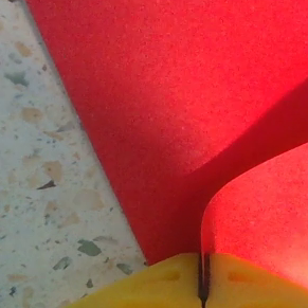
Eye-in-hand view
### What is the depth value of the paper at 231,31, in centimeters? Digits only.
8.2

### Taking depth into account, what's the distance between the point at 216,108 and the paper at 231,31, in centimeters? Digits only.
1.6

### Give an estimate of the distance between the point at 195,110 and the point at 195,31. Measure in centimeters. Digits only.
1.6

